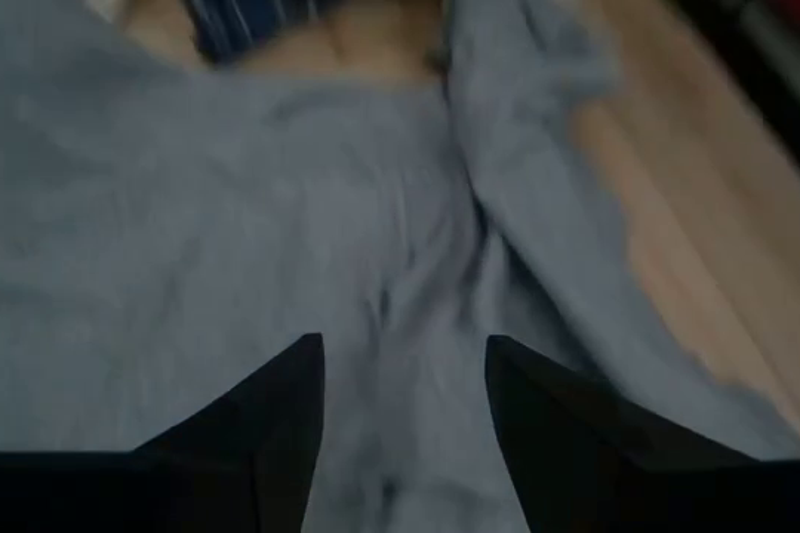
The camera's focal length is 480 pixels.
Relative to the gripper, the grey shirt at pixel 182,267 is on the left.
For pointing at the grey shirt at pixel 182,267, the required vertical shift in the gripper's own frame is down.
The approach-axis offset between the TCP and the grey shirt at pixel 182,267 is 0.142 m.
